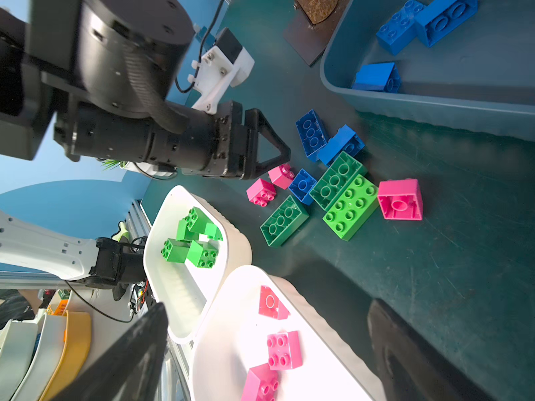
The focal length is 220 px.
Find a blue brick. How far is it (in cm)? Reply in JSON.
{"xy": [445, 14], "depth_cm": 23.6}
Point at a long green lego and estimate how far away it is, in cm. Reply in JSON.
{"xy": [202, 254], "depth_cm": 37.7}
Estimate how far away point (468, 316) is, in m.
0.176
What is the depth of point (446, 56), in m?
0.241
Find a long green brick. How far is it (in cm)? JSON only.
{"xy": [345, 167], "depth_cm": 26.3}
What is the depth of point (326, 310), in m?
0.248
